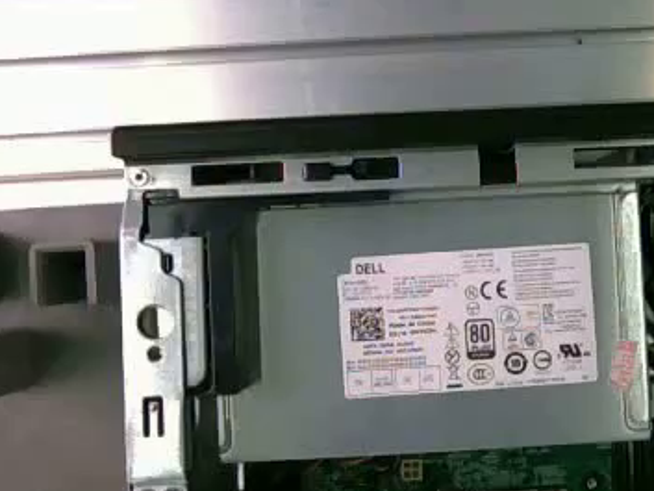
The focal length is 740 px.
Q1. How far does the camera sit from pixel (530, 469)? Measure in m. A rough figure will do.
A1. 0.35 m.

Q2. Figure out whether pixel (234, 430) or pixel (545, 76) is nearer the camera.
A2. The nearer one is pixel (234, 430).

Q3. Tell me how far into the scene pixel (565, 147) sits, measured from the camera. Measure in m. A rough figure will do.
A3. Maybe 0.21 m.

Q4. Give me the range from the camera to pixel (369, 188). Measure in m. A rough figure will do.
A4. Approximately 0.21 m.

